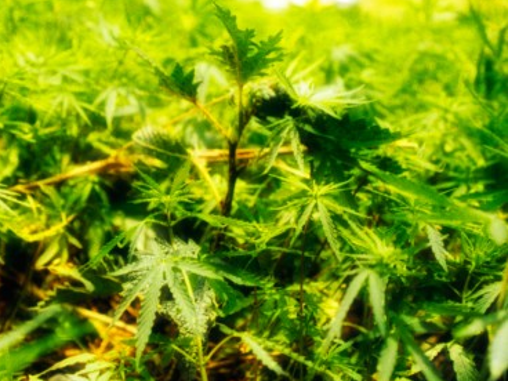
Find the distance between the plant stem at (231,178) and the camera.
Answer: 108 cm
Estimate depth: point (86,145).
Answer: 121 cm
What's the distance from my viewpoint to point (76,184)?
Answer: 117 cm
Estimate the true distance between point (280,86) and the plant stem at (231,178).
Answer: 12 cm
Figure out whether point (203,25) or point (280,86) is nearer the camera.
Answer: Point (280,86)
Could you tell me how far apart point (76,184) and point (86,145) really are?
Answer: 6 cm
